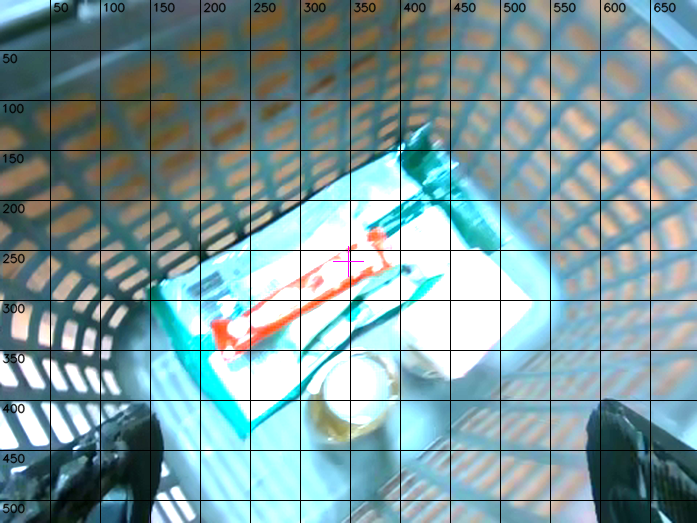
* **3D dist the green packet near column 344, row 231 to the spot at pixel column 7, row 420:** 249 mm
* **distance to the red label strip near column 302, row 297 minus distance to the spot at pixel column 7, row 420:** 134 mm
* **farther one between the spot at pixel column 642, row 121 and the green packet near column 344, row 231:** the green packet near column 344, row 231
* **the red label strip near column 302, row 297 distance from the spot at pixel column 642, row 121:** 262 mm
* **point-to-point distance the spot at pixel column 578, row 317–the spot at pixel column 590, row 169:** 123 mm
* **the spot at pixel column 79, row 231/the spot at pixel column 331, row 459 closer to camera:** the spot at pixel column 79, row 231
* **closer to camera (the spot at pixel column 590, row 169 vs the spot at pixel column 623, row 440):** the spot at pixel column 623, row 440
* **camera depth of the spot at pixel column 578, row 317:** 380 mm
